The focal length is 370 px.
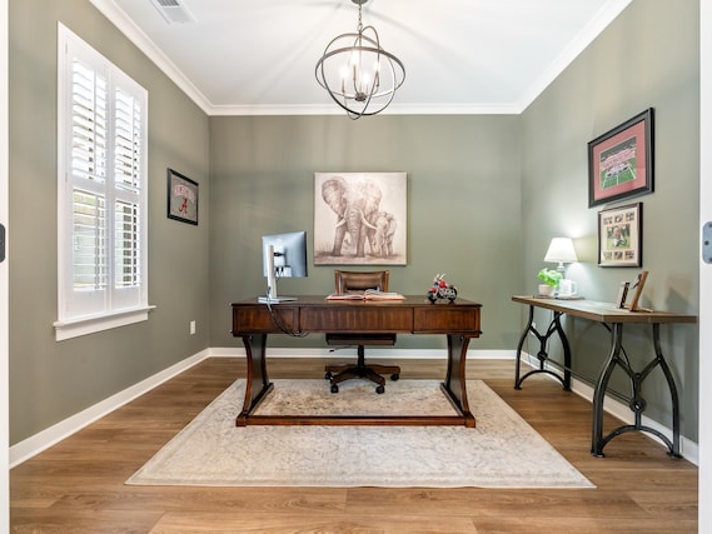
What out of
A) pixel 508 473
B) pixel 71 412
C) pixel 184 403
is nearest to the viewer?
pixel 508 473

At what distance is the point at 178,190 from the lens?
3404 millimetres

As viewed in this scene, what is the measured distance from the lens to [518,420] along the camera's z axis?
7.58 ft

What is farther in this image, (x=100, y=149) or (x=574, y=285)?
(x=574, y=285)

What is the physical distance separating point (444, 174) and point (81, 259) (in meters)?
3.31

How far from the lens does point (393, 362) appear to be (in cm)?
383

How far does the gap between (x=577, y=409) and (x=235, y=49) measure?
3.78m

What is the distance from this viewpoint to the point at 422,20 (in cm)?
262

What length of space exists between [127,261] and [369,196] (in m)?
2.32

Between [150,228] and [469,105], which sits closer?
[150,228]

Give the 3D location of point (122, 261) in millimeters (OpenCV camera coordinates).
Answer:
(-1662, -35, 2641)

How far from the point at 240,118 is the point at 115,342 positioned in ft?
8.73

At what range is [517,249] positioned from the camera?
13.0ft

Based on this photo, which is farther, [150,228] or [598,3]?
[150,228]

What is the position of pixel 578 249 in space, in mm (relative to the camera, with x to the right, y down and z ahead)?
(1758, -138, 2841)

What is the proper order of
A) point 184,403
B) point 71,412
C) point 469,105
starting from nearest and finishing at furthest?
1. point 71,412
2. point 184,403
3. point 469,105

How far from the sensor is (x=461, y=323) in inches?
88.6

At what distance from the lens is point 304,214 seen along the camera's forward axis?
4026 millimetres

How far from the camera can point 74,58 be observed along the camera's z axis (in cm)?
218

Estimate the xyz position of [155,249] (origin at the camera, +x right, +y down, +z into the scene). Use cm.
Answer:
(-166, -15, 308)

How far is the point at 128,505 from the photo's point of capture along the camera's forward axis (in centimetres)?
154

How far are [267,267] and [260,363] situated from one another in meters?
0.77

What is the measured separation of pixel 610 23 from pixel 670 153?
3.77 ft
